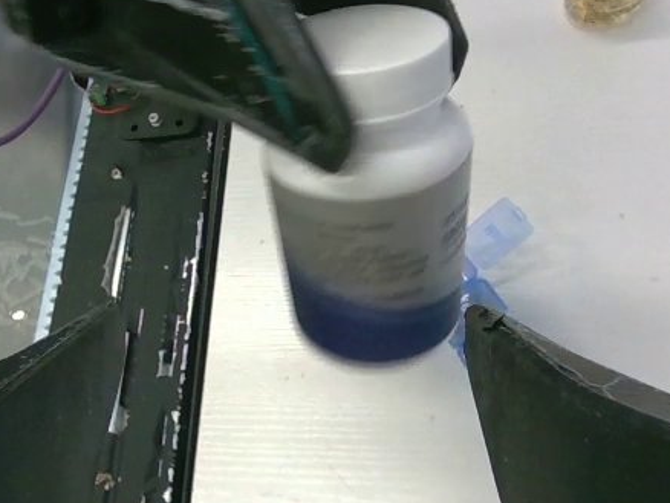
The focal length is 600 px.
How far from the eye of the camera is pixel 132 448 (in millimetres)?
389

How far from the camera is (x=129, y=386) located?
404 mm

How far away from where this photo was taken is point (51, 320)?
43.5 centimetres

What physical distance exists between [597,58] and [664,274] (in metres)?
0.16

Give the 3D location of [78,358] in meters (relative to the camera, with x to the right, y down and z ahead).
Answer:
(-0.051, 0.021, 0.115)

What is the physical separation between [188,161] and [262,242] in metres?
0.10

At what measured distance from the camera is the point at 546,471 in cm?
10.4

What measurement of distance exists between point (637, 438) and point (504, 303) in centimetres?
28.6

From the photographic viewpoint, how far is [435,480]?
0.35m

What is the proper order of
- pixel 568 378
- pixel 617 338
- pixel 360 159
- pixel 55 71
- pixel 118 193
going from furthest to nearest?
pixel 55 71, pixel 118 193, pixel 617 338, pixel 360 159, pixel 568 378

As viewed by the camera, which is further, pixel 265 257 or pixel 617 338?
pixel 265 257

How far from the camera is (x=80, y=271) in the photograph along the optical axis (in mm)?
443

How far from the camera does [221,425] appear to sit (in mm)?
384

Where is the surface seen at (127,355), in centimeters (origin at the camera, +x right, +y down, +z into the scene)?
(-14.6, 7.3, 41.3)

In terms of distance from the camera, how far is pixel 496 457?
0.13 meters

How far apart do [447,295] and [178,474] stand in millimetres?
295

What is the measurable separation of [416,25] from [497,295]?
0.26 meters

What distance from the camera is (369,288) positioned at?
0.444 feet

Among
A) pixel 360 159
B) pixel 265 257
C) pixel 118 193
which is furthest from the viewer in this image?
pixel 118 193

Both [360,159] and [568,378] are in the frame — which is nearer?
[568,378]

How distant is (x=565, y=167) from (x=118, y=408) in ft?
1.11

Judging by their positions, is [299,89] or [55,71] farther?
[55,71]

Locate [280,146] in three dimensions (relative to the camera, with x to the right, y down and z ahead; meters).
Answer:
(-0.011, -0.021, 0.117)
